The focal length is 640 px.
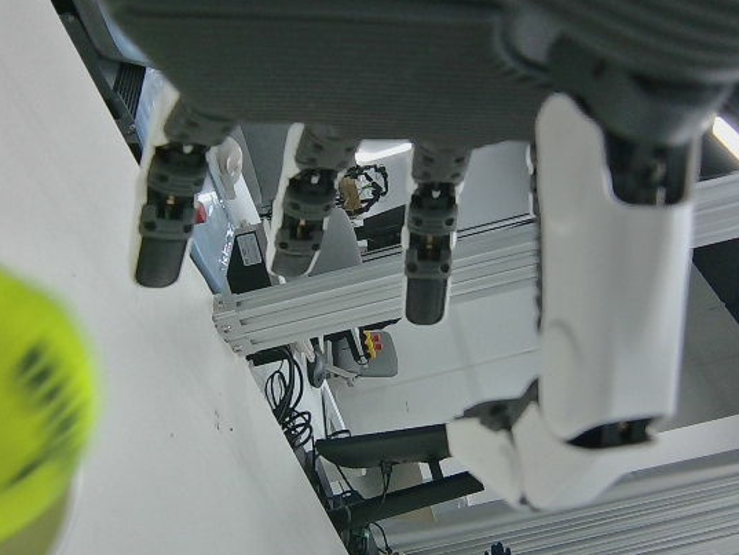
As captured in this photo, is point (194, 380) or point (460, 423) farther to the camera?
point (194, 380)

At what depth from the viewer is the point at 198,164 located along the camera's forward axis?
0.18 metres

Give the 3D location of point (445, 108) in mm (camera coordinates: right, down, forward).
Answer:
(11, -24, 92)

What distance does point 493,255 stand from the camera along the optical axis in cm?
72.0

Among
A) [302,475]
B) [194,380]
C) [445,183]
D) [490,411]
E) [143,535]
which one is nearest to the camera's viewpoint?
[490,411]

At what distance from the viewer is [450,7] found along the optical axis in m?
0.07

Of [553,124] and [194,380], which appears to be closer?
[553,124]

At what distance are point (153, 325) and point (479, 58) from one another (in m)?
0.49

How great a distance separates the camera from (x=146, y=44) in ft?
0.27

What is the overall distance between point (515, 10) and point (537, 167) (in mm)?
19

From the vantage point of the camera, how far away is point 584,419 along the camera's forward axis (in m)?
0.08

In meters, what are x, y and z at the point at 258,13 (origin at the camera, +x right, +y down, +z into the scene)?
(-0.013, -0.031, 0.076)

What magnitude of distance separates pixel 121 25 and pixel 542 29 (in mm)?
51

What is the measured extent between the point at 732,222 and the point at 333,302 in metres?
0.42

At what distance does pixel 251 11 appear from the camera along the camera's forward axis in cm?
7.6

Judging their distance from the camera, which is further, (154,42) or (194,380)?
(194,380)

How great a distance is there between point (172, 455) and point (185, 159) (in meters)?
0.38

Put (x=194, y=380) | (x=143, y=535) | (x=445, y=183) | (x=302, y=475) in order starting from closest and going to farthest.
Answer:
1. (x=445, y=183)
2. (x=143, y=535)
3. (x=194, y=380)
4. (x=302, y=475)

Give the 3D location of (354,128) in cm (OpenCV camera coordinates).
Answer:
(-0.2, -2.3, 9.8)

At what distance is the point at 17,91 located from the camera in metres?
0.40

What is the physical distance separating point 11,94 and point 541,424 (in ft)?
1.35

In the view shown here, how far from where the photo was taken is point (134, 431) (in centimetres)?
44.4

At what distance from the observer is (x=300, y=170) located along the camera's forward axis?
0.20 meters
